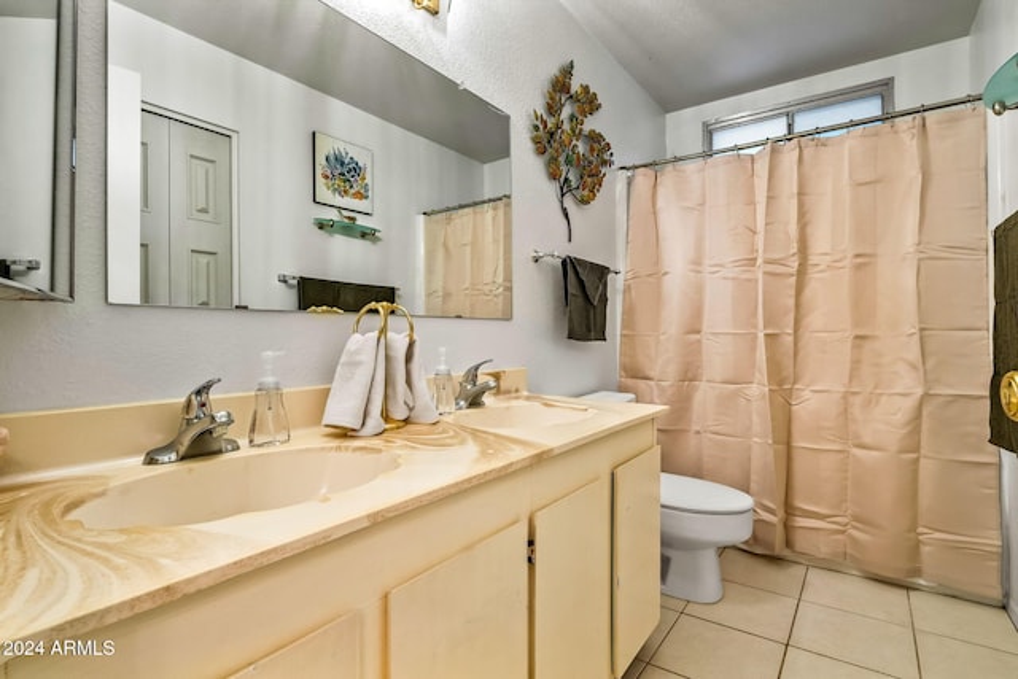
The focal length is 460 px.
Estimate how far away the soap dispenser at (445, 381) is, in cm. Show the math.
Endpoints: (439, 348), (453, 411)
Physical span ~ 17.9 cm
Apparent span = sqrt((453 - 439)**2 + (411 - 348)**2) = 65 px
Distance = focal length * physical span / apparent span = 460 * 17.9 / 65 = 126.7 cm
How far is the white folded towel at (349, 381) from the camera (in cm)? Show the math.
Endpoints: (361, 333), (340, 428)
Physical span ~ 21.3 cm
Apparent span = sqrt((361 - 340)**2 + (428 - 333)**2) = 97 px
Distance = focal length * physical span / apparent span = 460 * 21.3 / 97 = 101.0 cm
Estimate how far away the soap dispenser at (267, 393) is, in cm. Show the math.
Endpoints: (268, 350), (268, 446)
Physical span ~ 19.0 cm
Apparent span = 446 - 350 = 96 px
Distance = focal length * physical span / apparent span = 460 * 19.0 / 96 = 91.0 cm
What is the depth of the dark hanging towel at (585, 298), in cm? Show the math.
Endpoints: (583, 259), (583, 341)
Physical span ~ 34.5 cm
Apparent span = 341 - 259 = 82 px
Distance = focal length * physical span / apparent span = 460 * 34.5 / 82 = 193.5 cm
